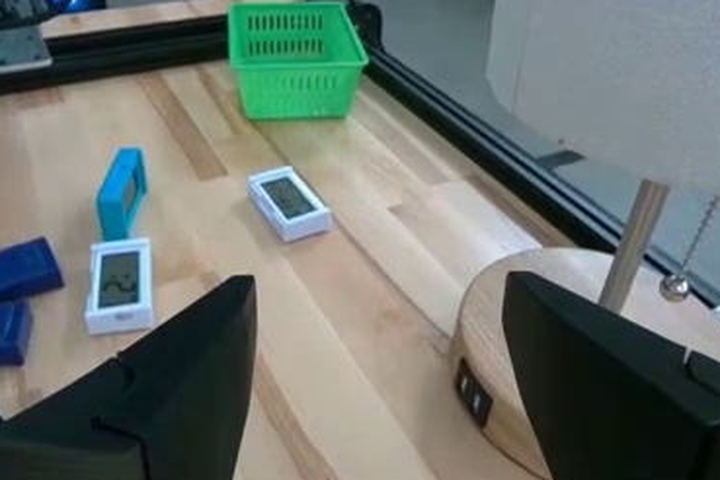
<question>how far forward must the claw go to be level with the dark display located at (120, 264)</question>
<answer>24.3 cm</answer>
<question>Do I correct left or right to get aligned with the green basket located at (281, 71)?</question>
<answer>Left</answer>
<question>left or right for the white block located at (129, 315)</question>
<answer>Left</answer>
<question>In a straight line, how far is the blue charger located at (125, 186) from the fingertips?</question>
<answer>33.9 cm</answer>
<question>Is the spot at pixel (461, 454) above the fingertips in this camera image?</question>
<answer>No</answer>
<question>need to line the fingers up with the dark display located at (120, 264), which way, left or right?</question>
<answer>Left</answer>
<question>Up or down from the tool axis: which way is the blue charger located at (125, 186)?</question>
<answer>Down</answer>
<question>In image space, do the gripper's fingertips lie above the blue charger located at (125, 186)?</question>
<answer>No</answer>
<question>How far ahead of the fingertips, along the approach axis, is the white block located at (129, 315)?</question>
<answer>20.6 cm</answer>
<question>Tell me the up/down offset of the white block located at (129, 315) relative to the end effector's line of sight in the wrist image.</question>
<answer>12.4 cm down</answer>
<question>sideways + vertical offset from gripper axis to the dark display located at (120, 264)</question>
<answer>13.9 cm left, 11.1 cm down</answer>
